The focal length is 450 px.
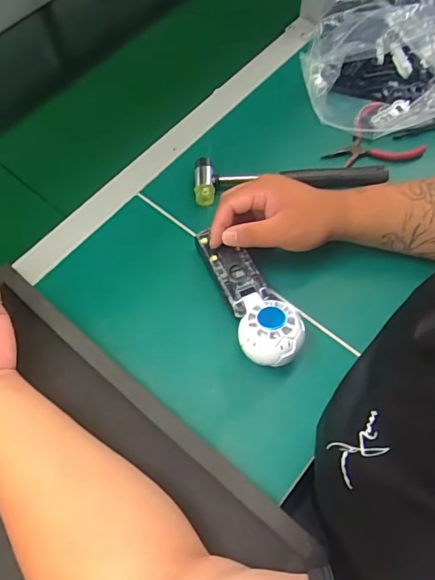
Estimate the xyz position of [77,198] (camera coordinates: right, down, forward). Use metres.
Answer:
(-0.308, -0.201, 0.998)

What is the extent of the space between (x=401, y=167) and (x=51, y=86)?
122.2 cm

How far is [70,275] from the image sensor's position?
516 millimetres

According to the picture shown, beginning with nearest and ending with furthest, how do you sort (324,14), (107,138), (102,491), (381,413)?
(381,413) → (102,491) → (324,14) → (107,138)

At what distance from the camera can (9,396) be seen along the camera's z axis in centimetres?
38.8

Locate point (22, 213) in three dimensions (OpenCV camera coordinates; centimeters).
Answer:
(-27.6, -10.8, 64.4)

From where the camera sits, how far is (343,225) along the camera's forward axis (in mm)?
470

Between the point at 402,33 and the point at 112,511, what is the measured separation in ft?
2.075

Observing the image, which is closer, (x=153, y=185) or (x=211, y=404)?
(x=211, y=404)

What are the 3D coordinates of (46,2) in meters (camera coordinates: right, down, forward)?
(-0.303, -0.510, 0.807)

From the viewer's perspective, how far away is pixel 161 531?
0.347 m

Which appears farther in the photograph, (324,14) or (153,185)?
(324,14)

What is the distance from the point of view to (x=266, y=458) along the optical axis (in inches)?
17.15

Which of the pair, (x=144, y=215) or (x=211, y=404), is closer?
(x=211, y=404)

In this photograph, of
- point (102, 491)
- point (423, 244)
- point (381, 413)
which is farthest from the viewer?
point (423, 244)

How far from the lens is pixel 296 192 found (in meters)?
0.463

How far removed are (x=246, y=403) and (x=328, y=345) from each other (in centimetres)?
10.6

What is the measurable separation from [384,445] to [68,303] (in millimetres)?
350

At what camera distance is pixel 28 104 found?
1.442 metres

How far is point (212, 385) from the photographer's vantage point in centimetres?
46.7

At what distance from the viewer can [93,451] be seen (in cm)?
38.9

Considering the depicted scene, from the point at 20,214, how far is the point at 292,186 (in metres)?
0.398

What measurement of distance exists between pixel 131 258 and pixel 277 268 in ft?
0.565
